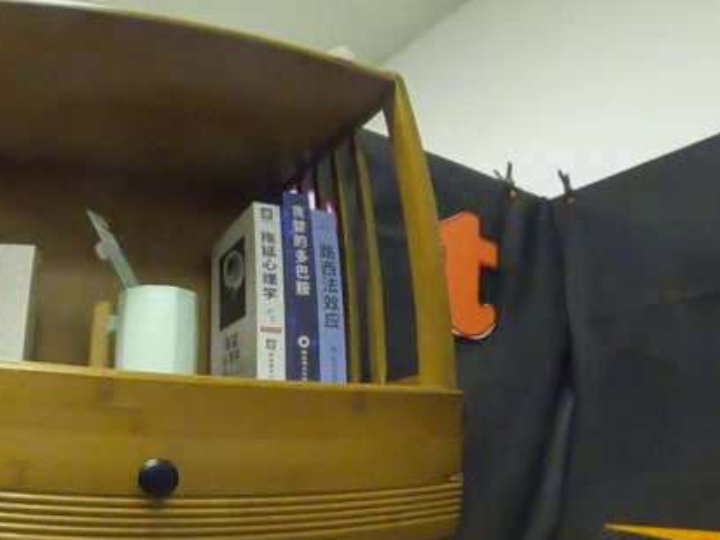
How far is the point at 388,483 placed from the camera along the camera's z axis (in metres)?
0.399

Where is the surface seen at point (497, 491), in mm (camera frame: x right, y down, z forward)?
(301, 457, 999)

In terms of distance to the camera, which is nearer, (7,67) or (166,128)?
(7,67)

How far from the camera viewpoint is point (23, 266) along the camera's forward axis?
1.829ft

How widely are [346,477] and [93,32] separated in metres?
0.544

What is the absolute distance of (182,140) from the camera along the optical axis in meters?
0.719

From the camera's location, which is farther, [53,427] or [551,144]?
[551,144]

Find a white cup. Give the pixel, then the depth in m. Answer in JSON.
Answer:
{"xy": [158, 325], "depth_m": 0.481}

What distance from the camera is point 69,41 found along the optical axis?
1.650 ft

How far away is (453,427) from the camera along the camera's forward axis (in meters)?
0.453

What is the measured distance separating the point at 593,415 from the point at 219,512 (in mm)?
992

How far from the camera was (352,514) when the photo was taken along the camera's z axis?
1.222 ft

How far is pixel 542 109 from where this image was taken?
1686 mm

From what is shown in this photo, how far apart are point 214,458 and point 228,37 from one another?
486mm

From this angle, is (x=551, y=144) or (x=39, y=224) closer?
(x=39, y=224)

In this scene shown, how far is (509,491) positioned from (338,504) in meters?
0.782

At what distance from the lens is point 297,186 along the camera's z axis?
32.70 inches

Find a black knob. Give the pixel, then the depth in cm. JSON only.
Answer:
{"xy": [158, 477], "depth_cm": 29.2}

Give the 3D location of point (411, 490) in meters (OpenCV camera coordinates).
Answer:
(0.052, 0.187, 0.409)

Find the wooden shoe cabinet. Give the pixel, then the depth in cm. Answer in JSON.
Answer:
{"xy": [93, 456], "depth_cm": 28.2}
